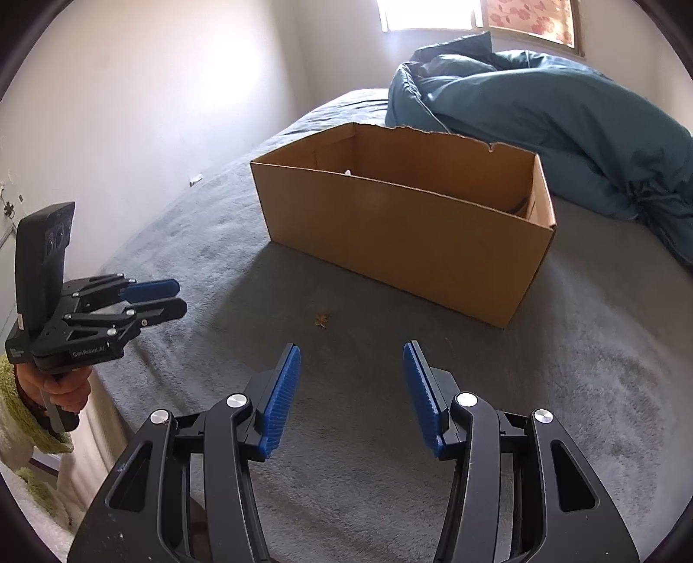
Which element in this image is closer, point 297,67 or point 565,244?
point 565,244

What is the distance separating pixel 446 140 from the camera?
317 millimetres

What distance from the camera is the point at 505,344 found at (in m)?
0.20

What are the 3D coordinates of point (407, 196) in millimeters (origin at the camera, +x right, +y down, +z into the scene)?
(38, -63, 180)

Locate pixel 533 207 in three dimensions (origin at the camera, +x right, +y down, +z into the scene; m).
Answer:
(0.179, -0.078, 0.213)

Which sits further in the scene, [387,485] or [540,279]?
[540,279]

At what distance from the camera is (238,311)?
0.817ft

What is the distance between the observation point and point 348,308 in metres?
0.25

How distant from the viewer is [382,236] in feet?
0.72

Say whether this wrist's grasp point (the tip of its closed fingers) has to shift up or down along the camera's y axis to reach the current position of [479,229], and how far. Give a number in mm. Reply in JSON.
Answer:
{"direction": "up", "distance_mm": 75}

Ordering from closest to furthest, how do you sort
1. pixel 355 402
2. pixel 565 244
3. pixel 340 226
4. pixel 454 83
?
pixel 355 402 → pixel 340 226 → pixel 565 244 → pixel 454 83

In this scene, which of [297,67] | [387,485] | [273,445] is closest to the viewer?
[273,445]

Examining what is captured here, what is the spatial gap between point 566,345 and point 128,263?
1.999ft

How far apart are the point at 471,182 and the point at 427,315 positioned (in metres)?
0.23

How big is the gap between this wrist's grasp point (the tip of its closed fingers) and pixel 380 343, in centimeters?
9.0

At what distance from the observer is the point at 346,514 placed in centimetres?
12.0

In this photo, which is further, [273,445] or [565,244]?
[565,244]

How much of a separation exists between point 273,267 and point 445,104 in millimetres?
466

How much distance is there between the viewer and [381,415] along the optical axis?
17.2 cm

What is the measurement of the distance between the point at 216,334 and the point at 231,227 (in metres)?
0.19

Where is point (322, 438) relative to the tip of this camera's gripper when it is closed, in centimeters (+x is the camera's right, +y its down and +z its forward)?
(-2.3, 6.9, 3.3)

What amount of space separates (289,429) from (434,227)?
7.08 inches

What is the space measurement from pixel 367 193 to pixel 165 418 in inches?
7.50

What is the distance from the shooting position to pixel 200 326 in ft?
0.77

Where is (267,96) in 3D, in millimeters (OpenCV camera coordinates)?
(-575, -1253, 1373)

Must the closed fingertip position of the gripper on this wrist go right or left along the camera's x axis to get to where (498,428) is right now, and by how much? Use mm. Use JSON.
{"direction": "right", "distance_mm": 41}

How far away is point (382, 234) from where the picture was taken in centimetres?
21.9
